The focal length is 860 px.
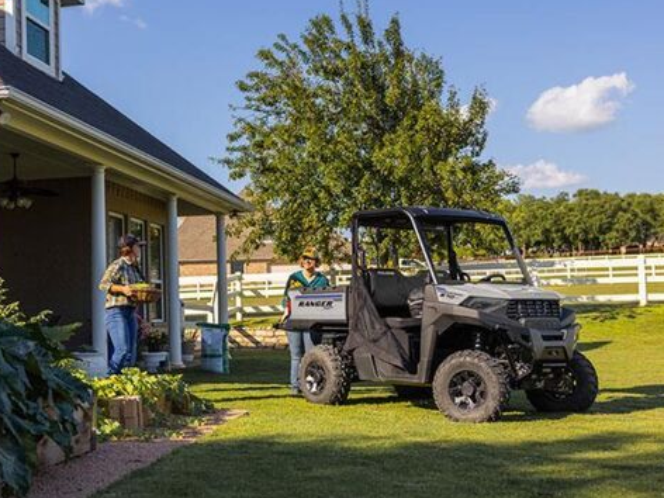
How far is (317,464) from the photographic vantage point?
5.74m

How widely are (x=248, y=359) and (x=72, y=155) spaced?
6038 millimetres

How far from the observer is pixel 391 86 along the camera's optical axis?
74.4ft

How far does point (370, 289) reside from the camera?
865cm

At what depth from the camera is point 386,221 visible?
29.2 feet

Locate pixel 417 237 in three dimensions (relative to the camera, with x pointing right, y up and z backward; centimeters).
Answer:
(83, 12, -852)

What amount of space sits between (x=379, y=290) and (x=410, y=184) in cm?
1275

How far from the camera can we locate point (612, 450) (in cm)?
629

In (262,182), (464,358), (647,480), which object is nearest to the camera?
(647,480)

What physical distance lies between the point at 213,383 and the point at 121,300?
2.88 meters

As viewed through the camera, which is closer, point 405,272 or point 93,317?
point 405,272

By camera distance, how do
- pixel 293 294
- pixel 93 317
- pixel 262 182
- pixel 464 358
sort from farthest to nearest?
pixel 262 182
pixel 93 317
pixel 293 294
pixel 464 358

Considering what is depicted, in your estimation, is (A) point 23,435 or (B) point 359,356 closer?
(A) point 23,435

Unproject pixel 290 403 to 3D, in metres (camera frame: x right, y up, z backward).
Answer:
(-0.45, -1.66, -9.29)

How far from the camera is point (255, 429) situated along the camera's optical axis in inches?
284

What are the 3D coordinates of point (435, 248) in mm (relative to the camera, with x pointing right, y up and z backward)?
(1044, 7, -8795)

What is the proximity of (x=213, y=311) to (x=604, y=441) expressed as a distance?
1588cm

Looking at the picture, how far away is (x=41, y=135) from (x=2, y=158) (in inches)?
113

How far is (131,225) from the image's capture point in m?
16.1

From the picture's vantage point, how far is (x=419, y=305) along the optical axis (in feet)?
27.3

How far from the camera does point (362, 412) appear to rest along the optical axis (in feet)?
27.9

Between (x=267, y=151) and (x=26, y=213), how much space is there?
412 inches

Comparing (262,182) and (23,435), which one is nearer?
(23,435)
